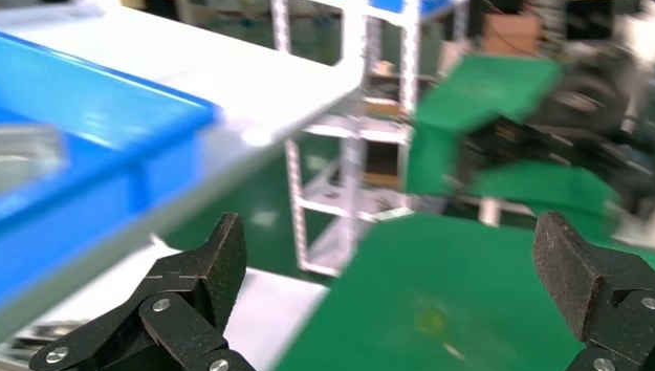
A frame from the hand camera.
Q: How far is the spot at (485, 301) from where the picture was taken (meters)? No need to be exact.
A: It's roughly 0.66 meters from the lens.
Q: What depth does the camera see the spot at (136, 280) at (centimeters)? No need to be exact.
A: Its depth is about 96 centimeters.
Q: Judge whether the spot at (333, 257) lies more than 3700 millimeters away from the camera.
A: Nope.
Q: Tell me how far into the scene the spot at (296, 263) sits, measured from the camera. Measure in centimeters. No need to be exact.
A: It's roughly 233 centimeters from the lens.
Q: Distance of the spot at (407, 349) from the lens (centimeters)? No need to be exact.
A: About 59 centimeters.
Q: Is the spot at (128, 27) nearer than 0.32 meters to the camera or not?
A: Nope.
